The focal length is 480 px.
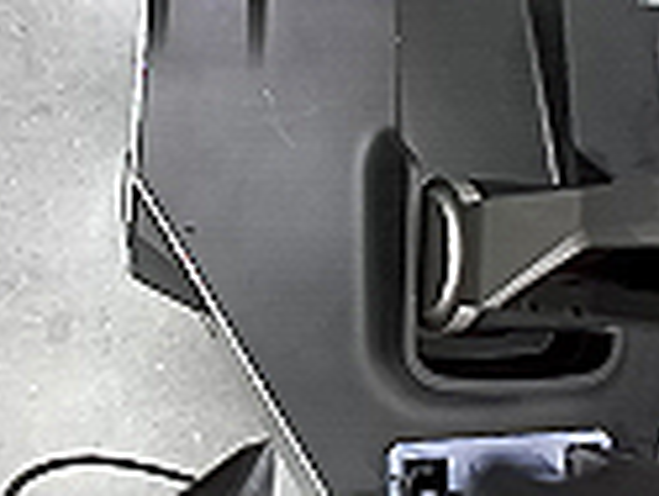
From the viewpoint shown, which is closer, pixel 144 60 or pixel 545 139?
pixel 144 60

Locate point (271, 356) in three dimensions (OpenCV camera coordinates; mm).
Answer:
(-47, 88, 391)

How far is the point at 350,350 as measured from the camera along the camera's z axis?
40.4cm

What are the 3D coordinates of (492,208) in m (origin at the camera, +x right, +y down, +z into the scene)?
(0.114, -0.028, 0.329)

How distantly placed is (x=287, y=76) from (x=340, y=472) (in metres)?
0.343

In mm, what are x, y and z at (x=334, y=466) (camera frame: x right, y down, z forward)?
(4, 179, 390)

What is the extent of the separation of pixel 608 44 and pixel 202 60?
427 mm

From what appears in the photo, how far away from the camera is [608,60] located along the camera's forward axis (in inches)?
19.94

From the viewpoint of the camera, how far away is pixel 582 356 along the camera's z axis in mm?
449

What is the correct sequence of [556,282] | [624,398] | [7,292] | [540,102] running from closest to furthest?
1. [556,282]
2. [624,398]
3. [540,102]
4. [7,292]

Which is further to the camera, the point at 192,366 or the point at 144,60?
the point at 192,366

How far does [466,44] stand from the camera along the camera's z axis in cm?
51.9

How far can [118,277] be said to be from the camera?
27.15 inches

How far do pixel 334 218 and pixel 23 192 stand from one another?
1.621ft

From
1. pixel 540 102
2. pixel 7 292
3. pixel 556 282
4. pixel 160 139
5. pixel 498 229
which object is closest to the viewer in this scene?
pixel 556 282

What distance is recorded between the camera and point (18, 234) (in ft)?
2.186

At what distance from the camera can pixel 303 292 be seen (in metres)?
0.403

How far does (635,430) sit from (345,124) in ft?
1.329

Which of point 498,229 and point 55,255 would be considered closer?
point 498,229

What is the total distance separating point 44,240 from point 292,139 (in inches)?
17.62

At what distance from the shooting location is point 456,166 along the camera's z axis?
0.484 m

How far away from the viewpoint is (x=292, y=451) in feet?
1.280

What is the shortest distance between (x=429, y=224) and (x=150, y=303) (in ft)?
1.561
